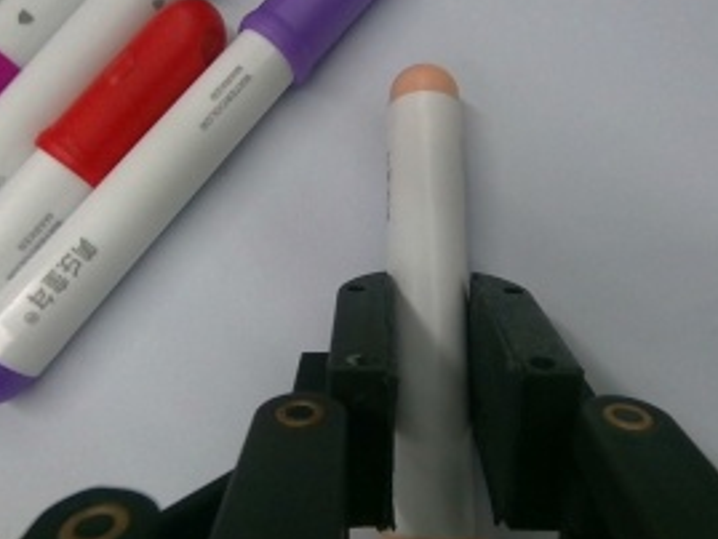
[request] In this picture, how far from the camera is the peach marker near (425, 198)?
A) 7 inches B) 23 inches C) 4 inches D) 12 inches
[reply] C
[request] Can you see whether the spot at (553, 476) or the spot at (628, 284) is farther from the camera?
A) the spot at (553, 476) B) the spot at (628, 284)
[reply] B
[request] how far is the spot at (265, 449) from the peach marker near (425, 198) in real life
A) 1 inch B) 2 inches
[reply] B
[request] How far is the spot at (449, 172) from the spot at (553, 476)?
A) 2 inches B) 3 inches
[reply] A
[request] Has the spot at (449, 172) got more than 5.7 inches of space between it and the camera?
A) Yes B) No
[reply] B
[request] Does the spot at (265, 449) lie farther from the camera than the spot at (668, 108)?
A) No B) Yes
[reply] A
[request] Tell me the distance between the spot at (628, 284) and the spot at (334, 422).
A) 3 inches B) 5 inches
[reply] A
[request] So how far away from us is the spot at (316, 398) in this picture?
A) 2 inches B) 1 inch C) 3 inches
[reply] C
